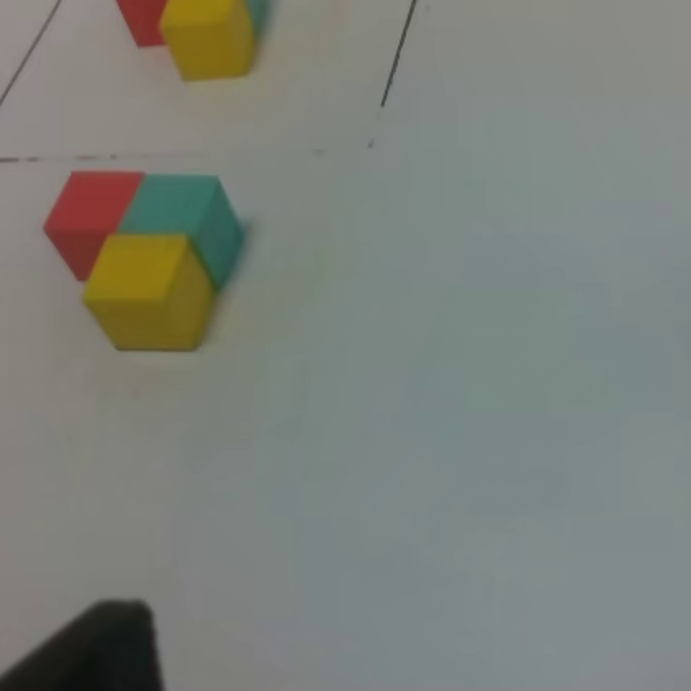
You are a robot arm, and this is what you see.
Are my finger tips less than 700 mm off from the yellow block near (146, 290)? yep
